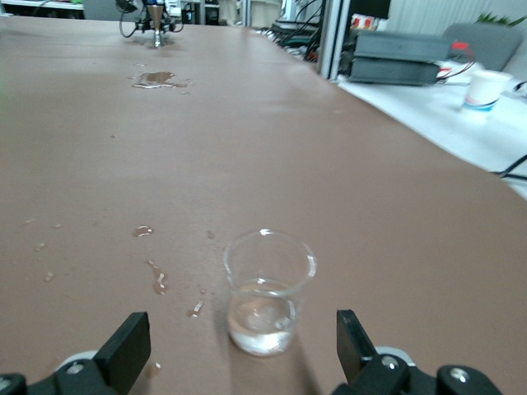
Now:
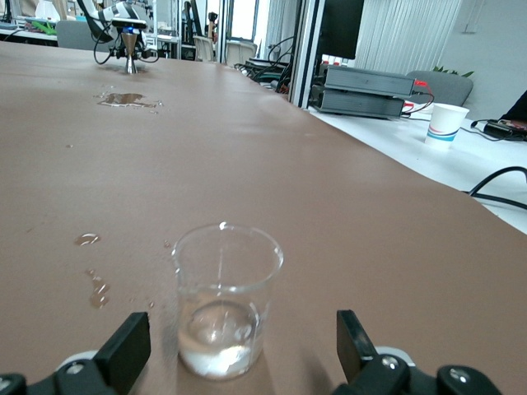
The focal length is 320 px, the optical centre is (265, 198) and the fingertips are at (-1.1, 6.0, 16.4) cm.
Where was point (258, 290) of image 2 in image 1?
[295, 293]
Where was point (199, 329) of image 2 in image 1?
[245, 316]
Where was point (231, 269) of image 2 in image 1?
[271, 270]
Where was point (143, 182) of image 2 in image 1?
[184, 172]
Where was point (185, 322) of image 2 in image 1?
[234, 310]
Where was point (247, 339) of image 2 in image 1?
[285, 328]
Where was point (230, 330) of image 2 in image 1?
[271, 320]
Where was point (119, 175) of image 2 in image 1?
[162, 166]
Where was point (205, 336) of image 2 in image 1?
[250, 322]
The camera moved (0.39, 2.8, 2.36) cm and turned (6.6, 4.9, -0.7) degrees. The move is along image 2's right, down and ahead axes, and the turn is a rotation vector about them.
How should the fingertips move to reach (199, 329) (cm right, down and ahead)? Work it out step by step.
Same point in image 1: (245, 316)
Lens distortion: small
Corrected for the turn = (245, 316) rotated by (-6.6, -4.9, 0.7) degrees = (214, 361)
Disparity in y = 361 - 329 = 32 px
Pixels from centre = 361 - 198 = 163 px
Depth = (focal length * move down - pixels from centre * move ahead) / disparity = (320 * 2.8 - 163 * 2.36) / 32 = (896 - 384.68) / 32 = 511.32 / 32 = 16.0 cm
Right of the camera = (x - centre x) * depth / focal length = (199 - 265) * 16.0 / 320 = -3.3 cm
Down from the camera = (y - centre y) * depth / focal length = (329 - 198) * 16.0 / 320 = 6.5 cm
Offset = (right, down, depth) - fingertips = (-3.3, 6.5, 16.0) - (-1.1, 6.0, 16.4) = (-2.2, 0.5, -0.4) cm
Between the fingers? maybe
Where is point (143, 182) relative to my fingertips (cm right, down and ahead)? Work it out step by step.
Same point in image 1: (184, 172)
Lens distortion: small
Corrected for the turn = (184, 172) rotated by (-6.6, -4.9, 0.7) degrees = (155, 208)
Disparity in y = 208 - 182 = 26 px
Pixels from centre = 208 - 198 = 10 px
Depth = (focal length * move down - pixels from centre * move ahead) / disparity = (320 * 2.8 - 10 * 2.36) / 26 = (896 - 23.6) / 26 = 872.4 / 26 = 33.6 cm
Right of the camera = (x - centre x) * depth / focal length = (143 - 265) * 33.6 / 320 = -12.8 cm
Down from the camera = (y - centre y) * depth / focal length = (182 - 198) * 33.6 / 320 = -1.7 cm
Offset = (right, down, depth) - fingertips = (-12.8, -1.7, 33.6) - (-1.1, 6.0, 16.4) = (-11.7, -7.7, 17.2) cm
Between the fingers? no
